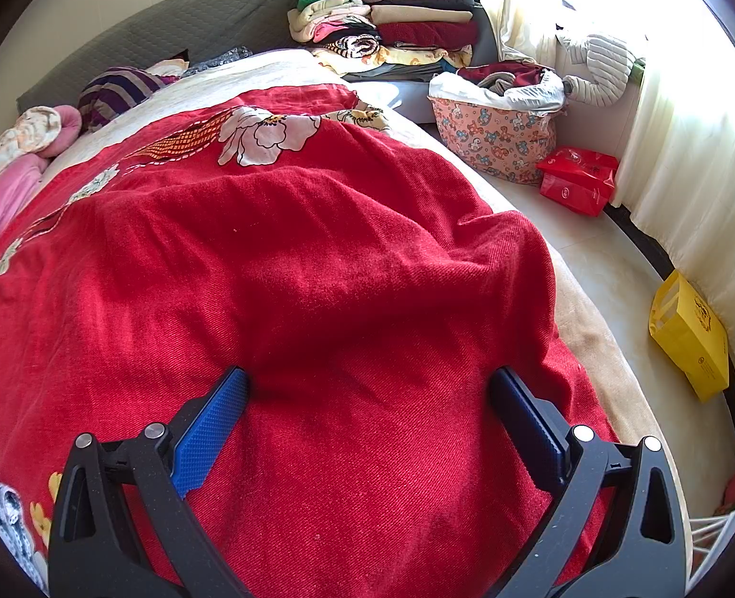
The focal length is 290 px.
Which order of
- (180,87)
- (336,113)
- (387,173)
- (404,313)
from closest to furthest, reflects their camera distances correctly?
(404,313) < (387,173) < (336,113) < (180,87)

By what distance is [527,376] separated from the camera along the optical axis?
0.292 ft

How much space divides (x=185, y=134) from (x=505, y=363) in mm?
317

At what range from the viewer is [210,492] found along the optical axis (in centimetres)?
6.8

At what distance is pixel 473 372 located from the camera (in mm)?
87

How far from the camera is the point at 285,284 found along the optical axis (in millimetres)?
96

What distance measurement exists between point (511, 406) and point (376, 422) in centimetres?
4.2

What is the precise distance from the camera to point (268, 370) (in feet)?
0.308

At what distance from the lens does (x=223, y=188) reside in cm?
11.4

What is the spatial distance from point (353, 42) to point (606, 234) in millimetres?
1285

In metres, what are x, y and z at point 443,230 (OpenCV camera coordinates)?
(0.030, -0.027, 0.113)

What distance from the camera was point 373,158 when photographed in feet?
0.451

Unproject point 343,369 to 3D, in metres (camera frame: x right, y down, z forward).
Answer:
(-0.007, 0.022, 0.090)

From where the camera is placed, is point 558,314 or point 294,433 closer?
point 294,433

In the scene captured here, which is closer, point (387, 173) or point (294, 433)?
point (294, 433)

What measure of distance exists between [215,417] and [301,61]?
0.939 m

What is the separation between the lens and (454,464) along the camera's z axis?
7.5cm

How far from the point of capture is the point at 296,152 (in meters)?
0.170

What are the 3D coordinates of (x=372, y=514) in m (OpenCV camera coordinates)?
(0.002, 0.059, 0.065)

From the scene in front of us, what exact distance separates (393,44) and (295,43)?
1.948 ft

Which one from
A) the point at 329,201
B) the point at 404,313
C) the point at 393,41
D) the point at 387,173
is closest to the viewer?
the point at 404,313

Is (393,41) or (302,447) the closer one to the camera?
(302,447)
